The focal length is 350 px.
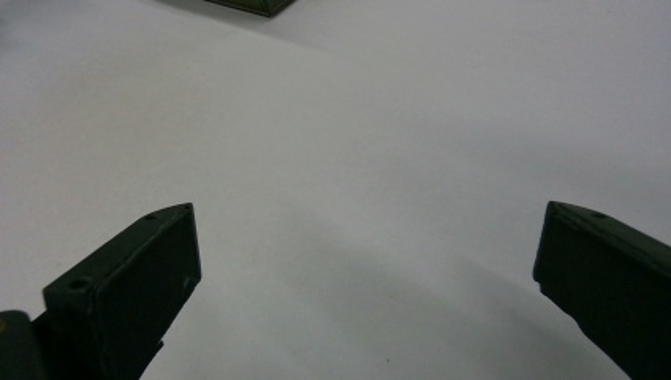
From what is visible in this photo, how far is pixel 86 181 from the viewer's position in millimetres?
181

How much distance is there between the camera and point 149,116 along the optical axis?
0.205 meters

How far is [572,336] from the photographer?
10.4 cm

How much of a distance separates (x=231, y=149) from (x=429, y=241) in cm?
10.8

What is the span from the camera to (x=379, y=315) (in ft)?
0.383

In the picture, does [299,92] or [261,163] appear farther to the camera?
[299,92]

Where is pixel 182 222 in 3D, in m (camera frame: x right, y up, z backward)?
(-0.036, -0.008, -0.081)

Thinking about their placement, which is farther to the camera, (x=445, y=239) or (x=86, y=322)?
(x=445, y=239)

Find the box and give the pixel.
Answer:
(252, 5)

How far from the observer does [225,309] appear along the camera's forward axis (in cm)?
12.7

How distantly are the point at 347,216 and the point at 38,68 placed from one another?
28.5cm

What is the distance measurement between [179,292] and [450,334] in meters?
0.082

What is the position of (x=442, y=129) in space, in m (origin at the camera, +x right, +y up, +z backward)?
(0.050, 0.028, -0.160)

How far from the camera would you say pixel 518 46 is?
18.5cm

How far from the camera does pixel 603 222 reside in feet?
0.239

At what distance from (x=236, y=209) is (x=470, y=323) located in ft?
0.339

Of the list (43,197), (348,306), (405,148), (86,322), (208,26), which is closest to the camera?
(86,322)

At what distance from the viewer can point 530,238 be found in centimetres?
12.4
